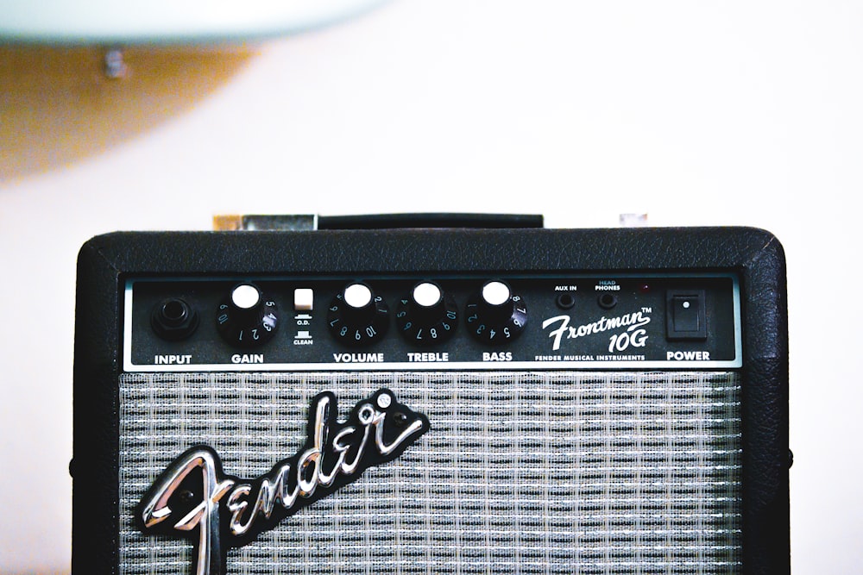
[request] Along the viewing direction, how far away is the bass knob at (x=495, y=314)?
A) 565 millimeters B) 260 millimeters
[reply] A
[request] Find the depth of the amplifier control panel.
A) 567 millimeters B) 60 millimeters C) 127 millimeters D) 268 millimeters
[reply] A
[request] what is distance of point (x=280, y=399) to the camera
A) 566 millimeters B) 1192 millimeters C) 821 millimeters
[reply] A
